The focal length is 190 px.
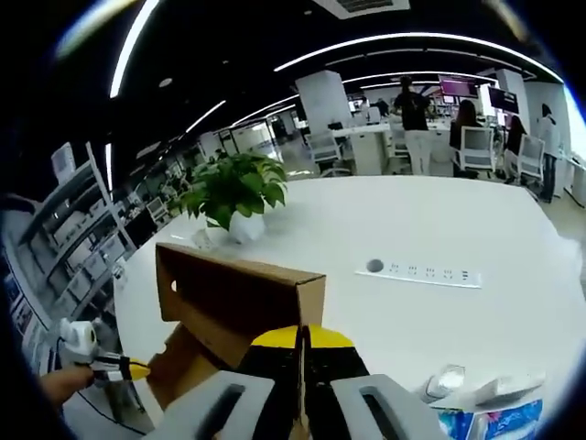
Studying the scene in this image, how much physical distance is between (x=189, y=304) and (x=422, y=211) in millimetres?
646

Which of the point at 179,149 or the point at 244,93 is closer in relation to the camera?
the point at 244,93

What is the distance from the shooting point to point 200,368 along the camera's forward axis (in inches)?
11.42

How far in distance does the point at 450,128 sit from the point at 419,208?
201.6 centimetres

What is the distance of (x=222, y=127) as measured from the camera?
5.072 m

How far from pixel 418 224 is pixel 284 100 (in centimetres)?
590.8

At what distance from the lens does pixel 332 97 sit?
13.942ft

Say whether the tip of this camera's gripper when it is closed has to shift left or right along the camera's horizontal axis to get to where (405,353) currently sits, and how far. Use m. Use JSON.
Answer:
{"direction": "right", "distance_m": 0.153}

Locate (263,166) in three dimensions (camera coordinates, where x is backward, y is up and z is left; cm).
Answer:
(-57.6, 21.7, 12.1)

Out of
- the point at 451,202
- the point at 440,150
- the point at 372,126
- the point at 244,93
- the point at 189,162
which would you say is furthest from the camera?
the point at 189,162

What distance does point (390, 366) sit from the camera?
226 mm

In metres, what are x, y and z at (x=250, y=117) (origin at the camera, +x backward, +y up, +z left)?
(-5.049, 3.626, 1.586)

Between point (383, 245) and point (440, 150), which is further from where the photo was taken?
point (440, 150)

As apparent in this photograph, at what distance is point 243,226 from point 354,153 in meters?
2.714

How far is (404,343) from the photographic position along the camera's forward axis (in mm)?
249

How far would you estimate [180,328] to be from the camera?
29.2cm

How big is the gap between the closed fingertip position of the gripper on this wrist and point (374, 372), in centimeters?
20.9

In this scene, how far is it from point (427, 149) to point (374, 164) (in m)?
0.905

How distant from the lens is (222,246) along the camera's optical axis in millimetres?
714

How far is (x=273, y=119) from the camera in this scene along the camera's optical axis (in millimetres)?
5115

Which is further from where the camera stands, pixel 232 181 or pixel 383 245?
pixel 232 181

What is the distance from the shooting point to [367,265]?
16.68 inches

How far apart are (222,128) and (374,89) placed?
488.6 cm

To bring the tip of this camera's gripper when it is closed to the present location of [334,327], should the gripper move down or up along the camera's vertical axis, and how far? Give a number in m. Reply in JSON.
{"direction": "down", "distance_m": 0.112}

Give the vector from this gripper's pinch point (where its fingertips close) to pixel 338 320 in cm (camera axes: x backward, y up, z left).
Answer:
(-20.5, -10.3, -5.6)

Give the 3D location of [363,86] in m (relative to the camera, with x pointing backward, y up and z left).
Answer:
(-4.401, 4.516, -1.859)

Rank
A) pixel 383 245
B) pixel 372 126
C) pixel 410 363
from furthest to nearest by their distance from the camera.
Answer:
pixel 372 126 → pixel 383 245 → pixel 410 363
